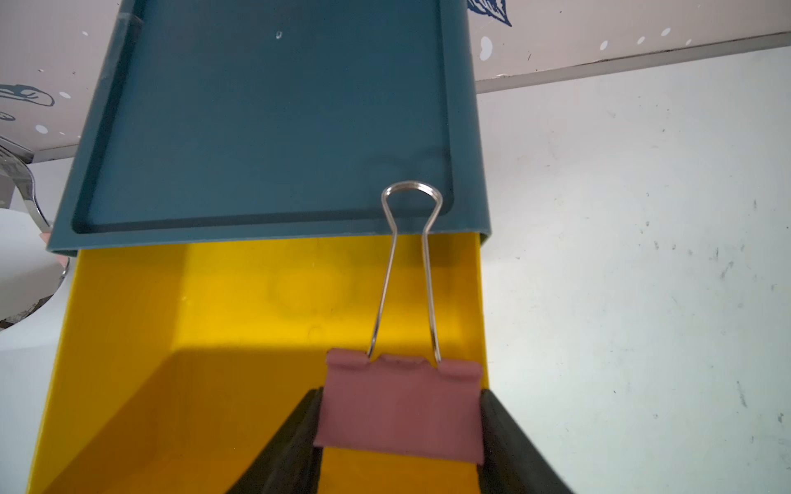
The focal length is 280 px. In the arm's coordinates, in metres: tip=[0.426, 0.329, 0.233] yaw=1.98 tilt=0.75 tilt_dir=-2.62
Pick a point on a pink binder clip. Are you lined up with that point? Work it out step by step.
Pink binder clip: at (396, 405)
Spot straight below the gripper: (399, 402)
Error right in the image ≈ 0.000 m
Error up in the image ≈ 0.001 m
Image right, in the arm's axes = (cos(yaw), sin(yaw)) = (cos(1.98), sin(1.98)) = (-0.398, 0.917)
Image up, in the arm's axes = (-sin(yaw), cos(yaw)) = (-0.917, -0.398)
Move = error right × image right + error up × image up = 0.000 × (-0.398, 0.917) + 0.001 × (-0.917, -0.398) = (-0.001, 0.000) m
Target = tip + move = (0.426, 0.329) + (-0.001, 0.000) = (0.425, 0.329) m
Distance to move = √((-0.001)² + 0.000²) = 0.001 m
Lined up (within 0.02 m)? 0.001 < 0.02, so yes
